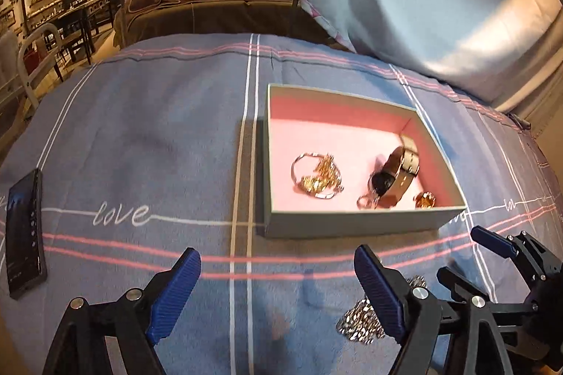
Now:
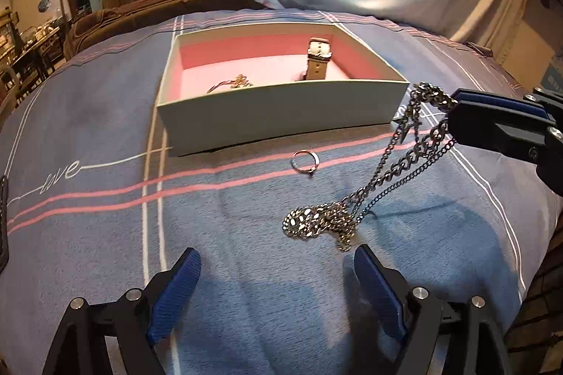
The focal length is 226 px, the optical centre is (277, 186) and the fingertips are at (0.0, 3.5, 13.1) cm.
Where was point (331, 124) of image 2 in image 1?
[395, 231]
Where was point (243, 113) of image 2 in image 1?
[340, 226]
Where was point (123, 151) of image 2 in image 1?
[202, 211]
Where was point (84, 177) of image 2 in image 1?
[158, 232]
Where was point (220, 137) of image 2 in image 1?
[311, 234]
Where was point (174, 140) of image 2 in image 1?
[271, 230]
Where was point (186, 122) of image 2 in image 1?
[290, 225]
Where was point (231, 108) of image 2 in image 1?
[331, 224]
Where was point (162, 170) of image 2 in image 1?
[250, 249]
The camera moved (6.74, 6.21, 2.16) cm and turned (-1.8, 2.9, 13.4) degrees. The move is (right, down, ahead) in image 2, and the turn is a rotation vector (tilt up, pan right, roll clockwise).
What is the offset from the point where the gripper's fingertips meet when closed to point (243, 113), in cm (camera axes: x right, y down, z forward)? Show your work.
Same point in image 1: (340, 226)
Lens distortion: small
With the camera's turn undone = (340, 226) rotated by (1.8, -2.9, -13.4) degrees = (334, 204)
Parallax in x = 334 - 243 = 91 px
Pixels from centre = 334 - 277 = 57 px
Depth = (focal length * move right - pixels from centre * move ahead) / parallax = (226 * 6.74 - 57 * 2.16) / 91 = (1523.24 - 123.12) / 91 = 1400.12 / 91 = 15.4 cm
Right of the camera: about -2.5 cm
Down from the camera: about -5.2 cm
From the fingertips = (right, down, depth) - fingertips = (-2.5, -5.2, 15.4) - (0.0, 3.5, 13.1) = (-2.5, -8.7, 2.3) cm
Would the fingertips close on that exact spot? no
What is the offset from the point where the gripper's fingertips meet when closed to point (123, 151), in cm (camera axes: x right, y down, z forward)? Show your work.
Same point in image 1: (202, 211)
Lens distortion: too large to triangulate
Depth by eye: about 16.2 cm
Right of the camera: about -13.5 cm
Down from the camera: about -3.1 cm
From the fingertips = (right, down, depth) - fingertips = (-13.5, -3.1, 16.2) - (0.0, 3.5, 13.1) = (-13.5, -6.6, 3.1) cm
Would the fingertips close on that exact spot? no
